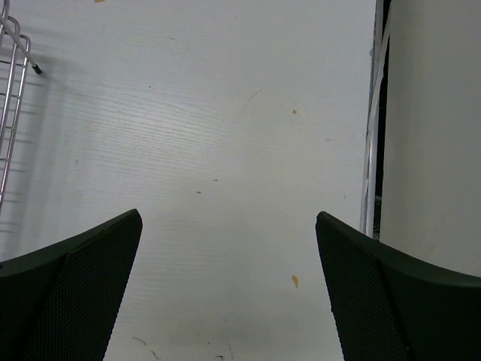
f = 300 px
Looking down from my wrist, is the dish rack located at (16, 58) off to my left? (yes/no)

yes

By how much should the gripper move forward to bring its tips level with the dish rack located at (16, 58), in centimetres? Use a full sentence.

For the fingertips to be even with the dish rack located at (16, 58), the arm must advance 18.8 cm.

